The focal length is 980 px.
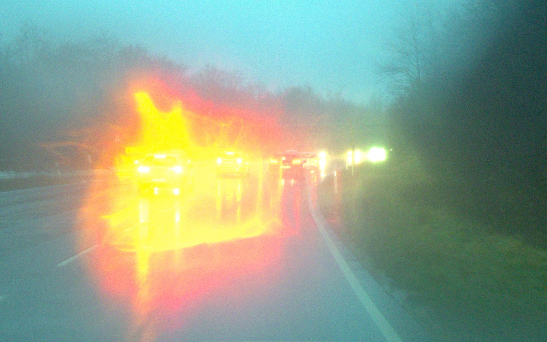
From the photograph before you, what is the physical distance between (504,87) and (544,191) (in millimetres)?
7343

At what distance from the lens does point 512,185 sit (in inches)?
1005

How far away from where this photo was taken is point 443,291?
11.6m

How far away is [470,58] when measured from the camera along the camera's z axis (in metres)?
28.9

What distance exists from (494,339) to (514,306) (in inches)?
76.3

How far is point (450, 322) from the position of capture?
990 centimetres

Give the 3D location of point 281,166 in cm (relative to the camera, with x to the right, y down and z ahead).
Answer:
(48, -7, 4725)

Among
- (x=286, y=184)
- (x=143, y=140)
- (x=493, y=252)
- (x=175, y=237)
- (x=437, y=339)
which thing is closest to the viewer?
(x=437, y=339)

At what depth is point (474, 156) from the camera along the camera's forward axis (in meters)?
32.2

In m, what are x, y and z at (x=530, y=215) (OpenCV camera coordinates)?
(5.71, 1.05, 21.53)

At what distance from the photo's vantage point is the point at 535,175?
23.7 meters

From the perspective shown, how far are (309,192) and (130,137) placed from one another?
30.8 meters

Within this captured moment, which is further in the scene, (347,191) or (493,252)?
(347,191)

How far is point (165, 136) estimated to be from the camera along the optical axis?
7493cm

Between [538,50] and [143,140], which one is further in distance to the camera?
[143,140]

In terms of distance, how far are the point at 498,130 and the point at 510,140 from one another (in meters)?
2.74

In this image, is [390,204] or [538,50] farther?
[390,204]

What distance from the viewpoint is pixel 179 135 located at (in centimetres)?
7510

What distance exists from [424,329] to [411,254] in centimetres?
660

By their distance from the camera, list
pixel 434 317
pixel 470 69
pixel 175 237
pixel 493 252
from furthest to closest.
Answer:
pixel 175 237, pixel 470 69, pixel 493 252, pixel 434 317

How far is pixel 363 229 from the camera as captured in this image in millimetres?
20909

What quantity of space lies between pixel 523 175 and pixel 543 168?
0.79 metres

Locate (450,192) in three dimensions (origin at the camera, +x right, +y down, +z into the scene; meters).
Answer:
(6.38, 0.88, 34.75)
